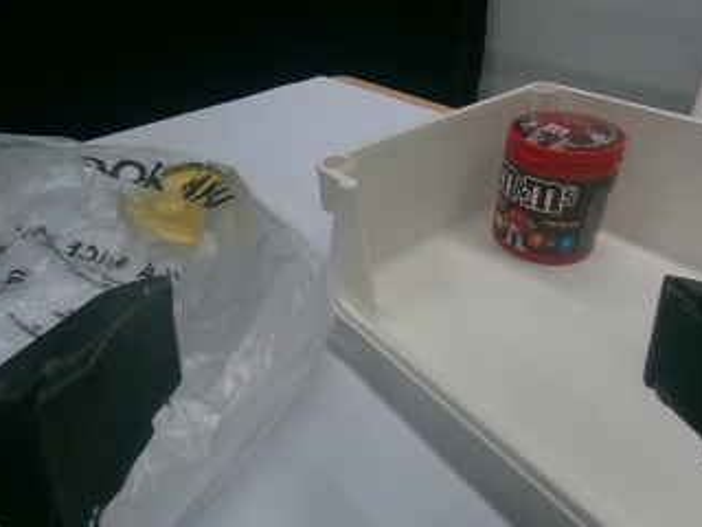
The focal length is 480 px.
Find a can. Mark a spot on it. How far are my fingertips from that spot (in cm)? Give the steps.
Where the fingertips would meet: pixel (407, 290), depth ≈ 11.2 cm
Can: pixel (551, 185), depth ≈ 25.9 cm
Ahead = object depth − fingertip depth = 25.9 − 11.2 = 14.7 cm
Right of the fingertips ≈ 9.0 cm
Down from the fingertips ≈ -4.9 cm
Total distance = √(ahead² + right² + down²) = √(14.7² + 9.0² + (-4.9)²) = 17.9 cm
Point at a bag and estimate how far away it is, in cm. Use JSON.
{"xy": [71, 244], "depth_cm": 31.7}
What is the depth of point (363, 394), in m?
0.221
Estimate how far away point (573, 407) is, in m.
0.212
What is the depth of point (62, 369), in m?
0.053
